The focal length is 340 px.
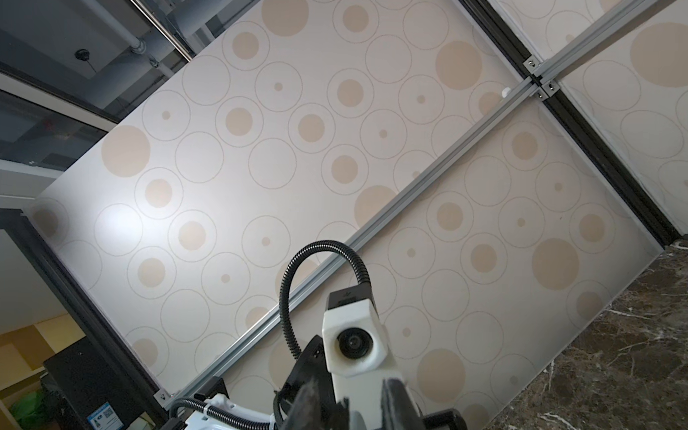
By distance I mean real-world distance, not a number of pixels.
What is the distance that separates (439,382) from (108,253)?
74.6 cm

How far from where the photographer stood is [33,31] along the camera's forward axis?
2.341 metres

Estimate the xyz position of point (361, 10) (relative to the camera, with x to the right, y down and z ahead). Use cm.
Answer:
(4.1, -43.0, 74.4)

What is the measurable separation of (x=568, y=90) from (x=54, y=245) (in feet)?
3.701

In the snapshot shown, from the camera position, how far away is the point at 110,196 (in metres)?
0.732

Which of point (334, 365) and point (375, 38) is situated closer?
point (334, 365)

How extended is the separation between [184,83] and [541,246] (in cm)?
84.9

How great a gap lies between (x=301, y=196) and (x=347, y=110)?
0.666 ft

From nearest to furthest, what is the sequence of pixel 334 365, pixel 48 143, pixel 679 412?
pixel 334 365, pixel 679 412, pixel 48 143

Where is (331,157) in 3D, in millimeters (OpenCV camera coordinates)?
(-25, -117, 736)

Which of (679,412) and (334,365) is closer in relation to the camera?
(334,365)

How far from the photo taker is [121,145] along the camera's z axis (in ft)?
2.409

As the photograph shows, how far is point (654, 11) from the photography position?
1.544 feet

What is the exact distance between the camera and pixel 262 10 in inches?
29.23

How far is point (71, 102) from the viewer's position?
2.030 m

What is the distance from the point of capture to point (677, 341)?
50.1 cm

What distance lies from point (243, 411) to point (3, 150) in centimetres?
283.9

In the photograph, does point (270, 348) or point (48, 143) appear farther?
point (48, 143)

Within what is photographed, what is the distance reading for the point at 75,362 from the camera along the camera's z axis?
81.0cm

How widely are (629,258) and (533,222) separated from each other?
0.225 m

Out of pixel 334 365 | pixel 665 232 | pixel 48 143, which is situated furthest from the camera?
pixel 48 143

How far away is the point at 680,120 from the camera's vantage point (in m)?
0.543

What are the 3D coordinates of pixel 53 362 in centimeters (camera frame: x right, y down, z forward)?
(-65.7, 31.2, 79.3)
